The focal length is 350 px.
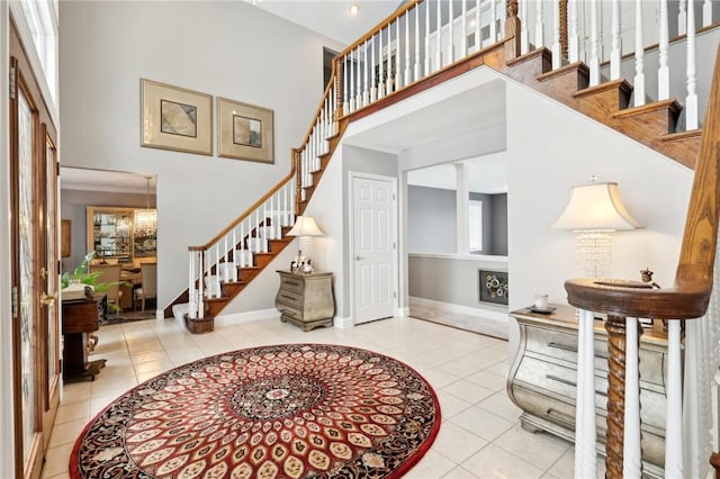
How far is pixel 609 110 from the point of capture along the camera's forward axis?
2.20 metres

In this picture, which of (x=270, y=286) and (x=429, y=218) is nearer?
(x=270, y=286)

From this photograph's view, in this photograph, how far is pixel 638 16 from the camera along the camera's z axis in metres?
2.05

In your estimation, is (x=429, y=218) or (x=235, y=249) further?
(x=429, y=218)

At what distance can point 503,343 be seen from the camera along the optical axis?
386 centimetres

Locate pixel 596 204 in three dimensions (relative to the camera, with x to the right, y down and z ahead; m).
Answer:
(1.37, -0.20, 2.01)

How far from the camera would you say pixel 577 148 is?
2.35 m

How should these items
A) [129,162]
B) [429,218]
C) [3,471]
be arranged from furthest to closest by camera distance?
1. [429,218]
2. [129,162]
3. [3,471]

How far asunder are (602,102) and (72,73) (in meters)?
6.10

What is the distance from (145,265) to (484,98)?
18.5 ft

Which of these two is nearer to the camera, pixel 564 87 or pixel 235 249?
pixel 564 87

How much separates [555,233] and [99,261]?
842 cm

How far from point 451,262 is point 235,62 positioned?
5071mm

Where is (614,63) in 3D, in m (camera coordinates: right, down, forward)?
(1.64, -1.13, 2.23)

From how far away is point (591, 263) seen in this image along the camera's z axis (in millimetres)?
2186

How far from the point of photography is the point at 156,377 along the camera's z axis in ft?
9.86

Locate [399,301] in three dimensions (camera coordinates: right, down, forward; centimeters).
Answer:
(60, 94, 524)

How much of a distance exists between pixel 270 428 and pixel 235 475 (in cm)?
41

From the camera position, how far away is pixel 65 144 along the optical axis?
15.2 feet

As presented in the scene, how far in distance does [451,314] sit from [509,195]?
125 inches

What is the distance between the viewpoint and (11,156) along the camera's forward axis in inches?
52.8

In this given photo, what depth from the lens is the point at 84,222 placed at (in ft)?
24.0

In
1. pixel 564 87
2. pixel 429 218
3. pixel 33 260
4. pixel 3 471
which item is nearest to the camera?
pixel 3 471
